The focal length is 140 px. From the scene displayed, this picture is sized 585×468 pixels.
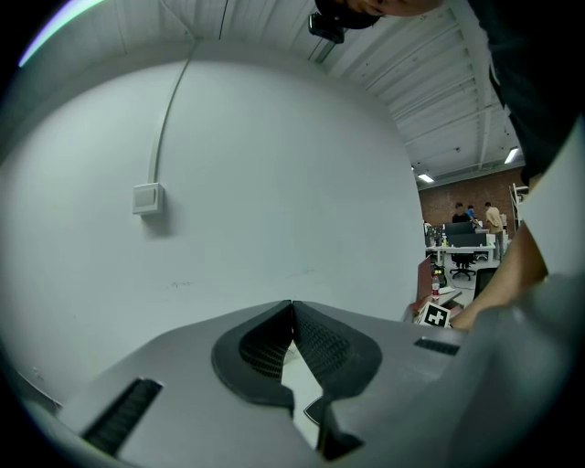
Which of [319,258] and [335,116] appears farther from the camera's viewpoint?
[335,116]

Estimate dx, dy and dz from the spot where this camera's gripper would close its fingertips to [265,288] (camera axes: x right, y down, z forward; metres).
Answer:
(-0.096, 0.132, 0.349)

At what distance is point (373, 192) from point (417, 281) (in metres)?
1.039

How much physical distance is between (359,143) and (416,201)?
920 mm

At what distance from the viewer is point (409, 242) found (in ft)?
3.102

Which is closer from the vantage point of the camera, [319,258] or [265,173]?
[265,173]

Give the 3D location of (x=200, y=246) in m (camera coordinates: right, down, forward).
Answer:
(-0.280, 0.035, 0.385)

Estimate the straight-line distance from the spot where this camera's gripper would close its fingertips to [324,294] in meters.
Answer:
0.505

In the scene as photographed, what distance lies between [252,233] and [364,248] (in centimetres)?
56.3

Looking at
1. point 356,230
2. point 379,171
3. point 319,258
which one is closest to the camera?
point 319,258

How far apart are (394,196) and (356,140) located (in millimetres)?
490

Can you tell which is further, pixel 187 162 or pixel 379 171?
pixel 379 171

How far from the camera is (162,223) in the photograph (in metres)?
0.338

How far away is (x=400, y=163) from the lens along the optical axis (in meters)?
1.010

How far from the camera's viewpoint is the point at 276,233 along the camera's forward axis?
488 mm

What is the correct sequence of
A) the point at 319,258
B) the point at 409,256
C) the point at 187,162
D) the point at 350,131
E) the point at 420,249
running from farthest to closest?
1. the point at 420,249
2. the point at 409,256
3. the point at 350,131
4. the point at 319,258
5. the point at 187,162

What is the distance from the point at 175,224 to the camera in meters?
0.356

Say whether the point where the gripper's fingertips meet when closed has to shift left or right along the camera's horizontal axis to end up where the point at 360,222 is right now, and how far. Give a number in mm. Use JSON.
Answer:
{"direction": "right", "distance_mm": 355}

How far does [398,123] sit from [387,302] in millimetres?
2500

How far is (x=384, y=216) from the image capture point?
2.565 feet

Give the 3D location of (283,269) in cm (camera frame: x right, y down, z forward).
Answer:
(-2.5, 12.3, 49.0)

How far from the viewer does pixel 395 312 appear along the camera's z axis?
32.23 inches

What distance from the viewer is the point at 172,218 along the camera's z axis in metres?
0.353

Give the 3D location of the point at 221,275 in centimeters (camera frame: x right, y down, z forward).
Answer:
(-22.0, 12.9, 40.5)

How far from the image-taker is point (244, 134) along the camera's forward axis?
458 millimetres

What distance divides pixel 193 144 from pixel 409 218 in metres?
1.506

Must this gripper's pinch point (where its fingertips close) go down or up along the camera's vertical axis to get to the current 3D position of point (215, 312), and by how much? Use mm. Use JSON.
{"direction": "down", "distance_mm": 198}
